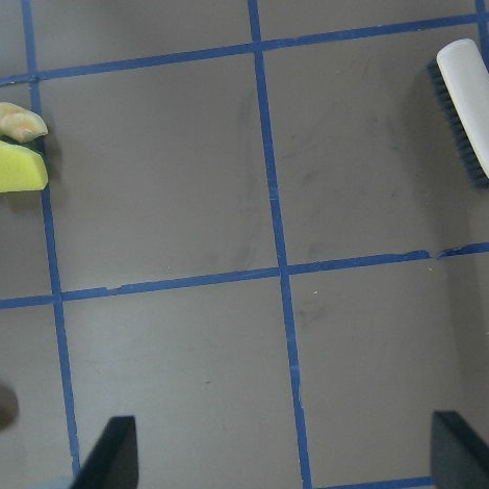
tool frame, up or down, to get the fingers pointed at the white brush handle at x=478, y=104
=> In the gripper frame, the vertical direction toward the white brush handle at x=478, y=104 is up.
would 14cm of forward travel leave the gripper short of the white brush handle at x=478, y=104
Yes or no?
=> Yes.
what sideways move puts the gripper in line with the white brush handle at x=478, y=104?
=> For the white brush handle at x=478, y=104: 0.204m to the right.
